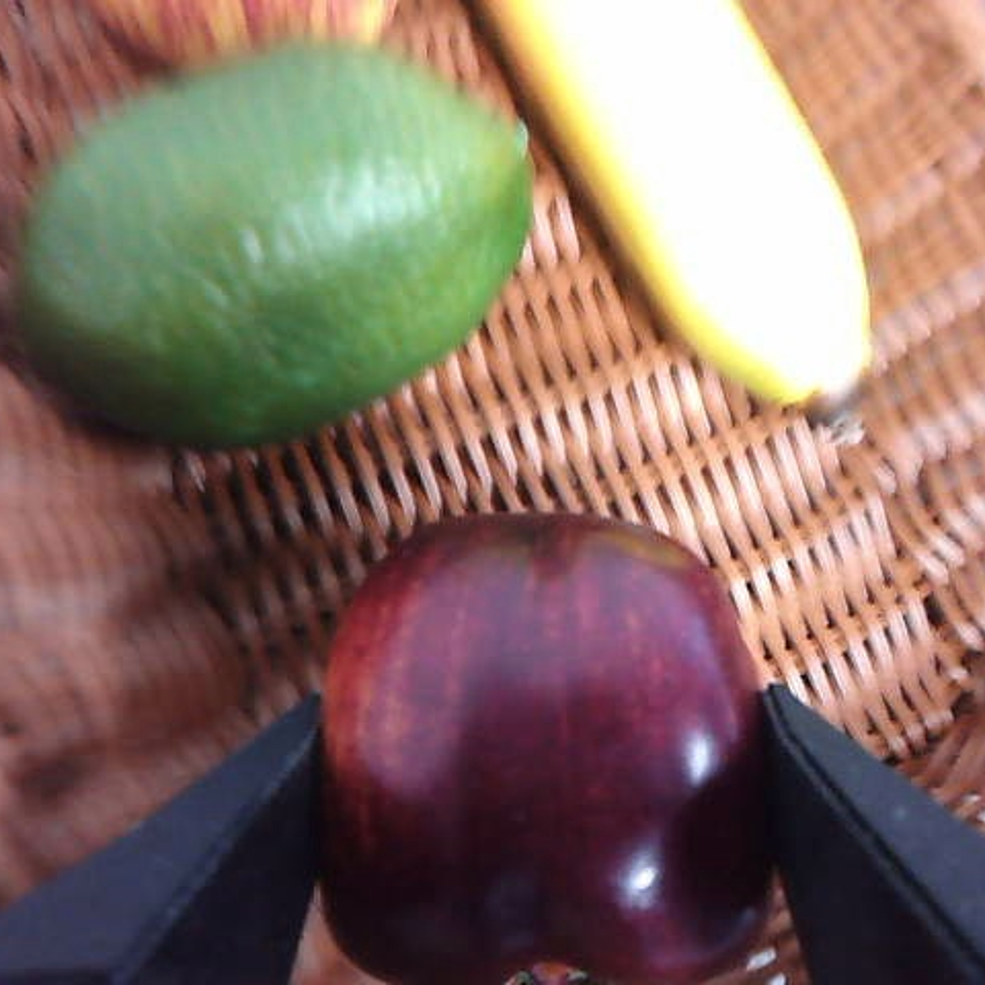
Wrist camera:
Lining the jaws up with the yellow banana at pixel 663,101 requires a translation of 1.9 cm right and 7.8 cm up.
Measured against the claw, the wicker basket at pixel 965,579 lies right.
The forward distance from the fingertips along the approach axis to the wicker basket at pixel 965,579 is 6.2 cm.
For the fingertips to be even with the yellow banana at pixel 663,101, the arm must advance 7.4 cm.
